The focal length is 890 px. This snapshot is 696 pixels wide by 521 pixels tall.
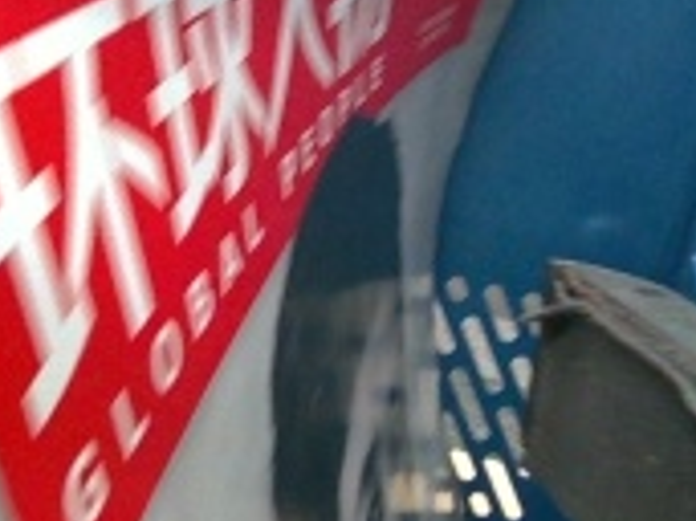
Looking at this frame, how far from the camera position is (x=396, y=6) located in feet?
0.553

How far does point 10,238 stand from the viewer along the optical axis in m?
0.060

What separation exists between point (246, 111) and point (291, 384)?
0.042m

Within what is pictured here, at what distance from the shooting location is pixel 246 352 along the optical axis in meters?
0.109

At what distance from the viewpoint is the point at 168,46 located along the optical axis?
0.282 feet

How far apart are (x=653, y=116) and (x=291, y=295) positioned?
0.150m

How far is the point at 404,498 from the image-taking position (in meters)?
0.217

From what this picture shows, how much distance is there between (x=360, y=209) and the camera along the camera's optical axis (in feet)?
0.556

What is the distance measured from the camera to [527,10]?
0.239 meters

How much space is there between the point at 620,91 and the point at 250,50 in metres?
0.159

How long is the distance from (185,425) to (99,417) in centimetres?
1.9

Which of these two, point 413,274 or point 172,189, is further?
point 413,274

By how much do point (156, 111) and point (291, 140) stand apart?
0.044 metres

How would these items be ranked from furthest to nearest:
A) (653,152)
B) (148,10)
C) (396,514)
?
(653,152) > (396,514) > (148,10)

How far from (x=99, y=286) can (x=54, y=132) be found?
0.55 inches

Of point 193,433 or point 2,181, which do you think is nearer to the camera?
point 2,181

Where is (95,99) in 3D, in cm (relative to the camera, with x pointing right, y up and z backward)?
(-2.1, 1.4, -7.3)

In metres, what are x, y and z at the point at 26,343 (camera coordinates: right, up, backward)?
(-0.023, -0.006, -0.062)

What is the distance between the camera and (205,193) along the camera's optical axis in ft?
0.312

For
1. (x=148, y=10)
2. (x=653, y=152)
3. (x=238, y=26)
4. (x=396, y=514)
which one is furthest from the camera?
(x=653, y=152)

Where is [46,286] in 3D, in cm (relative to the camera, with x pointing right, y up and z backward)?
(-2.3, -0.2, -6.5)

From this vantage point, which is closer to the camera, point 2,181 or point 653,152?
point 2,181

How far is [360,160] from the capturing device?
0.545 feet
